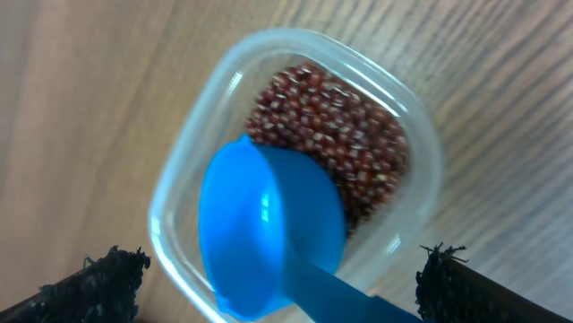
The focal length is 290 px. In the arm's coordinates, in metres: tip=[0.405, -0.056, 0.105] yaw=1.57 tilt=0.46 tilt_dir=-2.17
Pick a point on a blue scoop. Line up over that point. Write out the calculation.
Blue scoop: pixel (269, 215)
Spot straight below the gripper: (326, 211)
Error right in the image: about -0.042 m
Error up in the image: about -0.017 m
Image right, in the arm's axes = (cos(yaw), sin(yaw)) = (cos(1.57), sin(1.57)) = (0.001, 1.000)
Image up, in the arm's axes = (-sin(yaw), cos(yaw)) = (-1.000, 0.001)
Move = error right * image right + error up * image up = -0.042 * (0.001, 1.000) + (-0.017) * (-1.000, 0.001) = (0.017, -0.042) m
New position = tip + move = (0.405, -0.056) + (0.017, -0.042) = (0.422, -0.098) m
Distance to move = sqrt(0.017^2 + (-0.042)^2) = 0.045 m
Lined up to begin with (within 0.02 m)? 0.045 >= 0.02, so no
